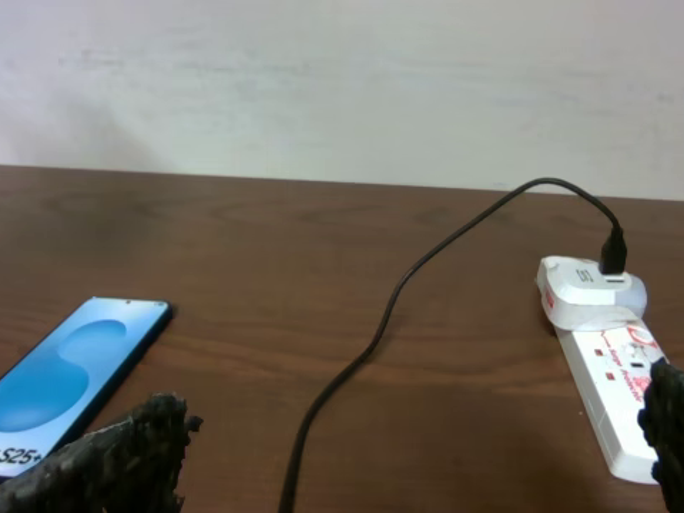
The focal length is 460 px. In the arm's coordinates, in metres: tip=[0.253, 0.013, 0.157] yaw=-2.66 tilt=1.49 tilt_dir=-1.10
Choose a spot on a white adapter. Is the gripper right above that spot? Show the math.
White adapter: pixel (594, 304)
Going straight down, the gripper lands: below the image
Error right in the image ~ 0.142 m
Error up in the image ~ 0.196 m
Image right, in the arm's axes = (cos(yaw), sin(yaw)) = (cos(-2.66), sin(-2.66)) = (-0.886, -0.463)
Image up, in the arm's axes = (-sin(yaw), cos(yaw)) = (0.463, -0.886)
Move = error right * image right + error up * image up = 0.142 * (-0.886, -0.463) + 0.196 * (0.463, -0.886) = (-0.035, -0.239) m
Target = tip + move = (0.253, 0.013) + (-0.035, -0.239) = (0.218, -0.226) m
Distance to move = sqrt((-0.035)**2 + (-0.239)**2) = 0.242 m
Lined up (within 0.02 m)? 0.242 >= 0.02, so no
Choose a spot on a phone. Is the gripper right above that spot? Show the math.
Phone: pixel (40, 405)
Going straight down, the gripper lands: below the image
Error right in the image ~ -0.210 m
Error up in the image ~ 0.132 m
Image right, in the arm's axes = (cos(yaw), sin(yaw)) = (cos(-2.66), sin(-2.66)) = (-0.886, -0.463)
Image up, in the arm's axes = (-sin(yaw), cos(yaw)) = (0.463, -0.886)
Move = error right * image right + error up * image up = -0.210 * (-0.886, -0.463) + 0.132 * (0.463, -0.886) = (0.247, -0.020) m
Target = tip + move = (0.253, 0.013) + (0.247, -0.020) = (0.500, -0.007) m
Distance to move = sqrt(0.247**2 + (-0.020)**2) = 0.248 m
Lined up (within 0.02 m)? 0.248 >= 0.02, so no
